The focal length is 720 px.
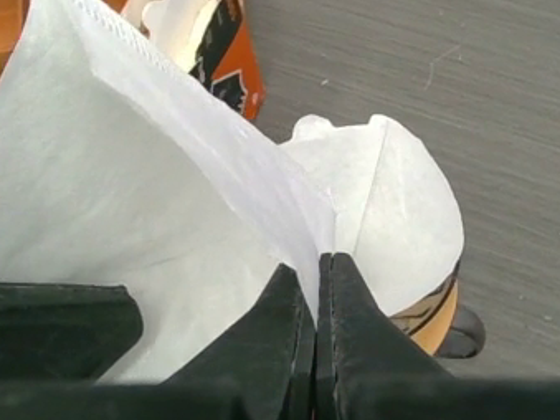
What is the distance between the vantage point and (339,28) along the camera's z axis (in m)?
0.59

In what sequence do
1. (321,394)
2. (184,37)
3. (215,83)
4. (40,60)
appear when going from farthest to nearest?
(215,83) → (184,37) → (40,60) → (321,394)

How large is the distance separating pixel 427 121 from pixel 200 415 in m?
0.53

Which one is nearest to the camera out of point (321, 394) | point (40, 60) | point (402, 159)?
point (321, 394)

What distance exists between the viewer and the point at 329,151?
0.33 m

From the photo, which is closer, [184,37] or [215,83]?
[184,37]

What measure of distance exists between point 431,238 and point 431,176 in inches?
1.20

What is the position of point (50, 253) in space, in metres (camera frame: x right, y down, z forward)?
(-0.050, 0.009, 0.161)

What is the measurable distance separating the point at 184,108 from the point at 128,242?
0.04 metres

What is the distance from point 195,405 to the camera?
0.04 meters

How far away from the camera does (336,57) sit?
582 millimetres

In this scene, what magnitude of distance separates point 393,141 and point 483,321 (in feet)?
0.64

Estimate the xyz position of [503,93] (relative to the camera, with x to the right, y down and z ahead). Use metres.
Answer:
(0.177, -0.092, 0.551)

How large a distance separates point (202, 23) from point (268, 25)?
176 millimetres

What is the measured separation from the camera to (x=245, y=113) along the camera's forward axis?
53.9cm

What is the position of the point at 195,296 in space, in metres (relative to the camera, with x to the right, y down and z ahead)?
(-0.018, 0.019, 0.164)

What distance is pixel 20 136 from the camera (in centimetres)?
15.0

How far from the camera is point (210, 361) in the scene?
3.51 inches

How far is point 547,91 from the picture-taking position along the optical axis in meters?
0.55

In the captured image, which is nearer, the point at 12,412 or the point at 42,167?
the point at 12,412

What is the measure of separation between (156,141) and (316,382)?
0.08m

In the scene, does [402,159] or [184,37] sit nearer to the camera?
[402,159]

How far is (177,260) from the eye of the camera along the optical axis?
16.3 centimetres
